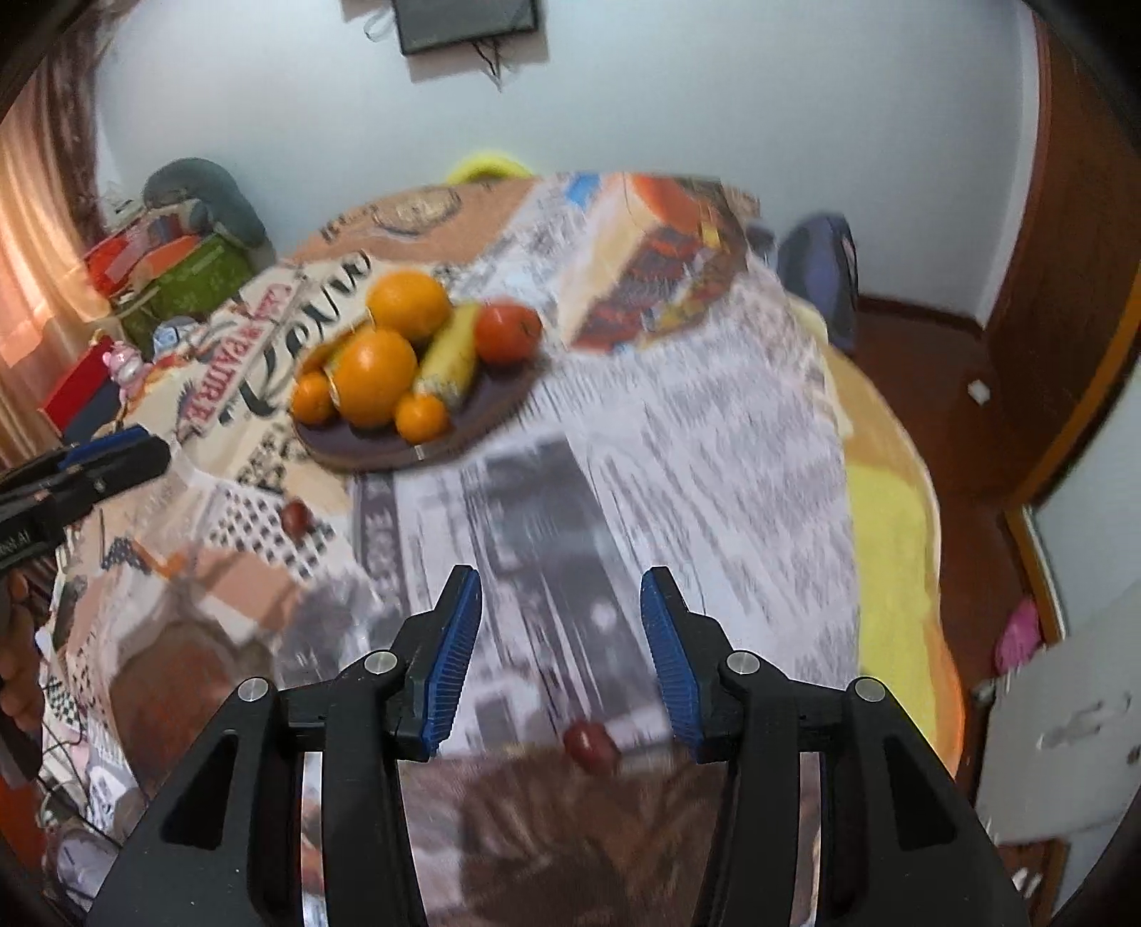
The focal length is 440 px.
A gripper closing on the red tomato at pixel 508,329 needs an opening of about five centimetres.
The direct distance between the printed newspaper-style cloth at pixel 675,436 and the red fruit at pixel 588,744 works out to nineteen centimetres.
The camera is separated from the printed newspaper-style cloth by twenty-seven centimetres.
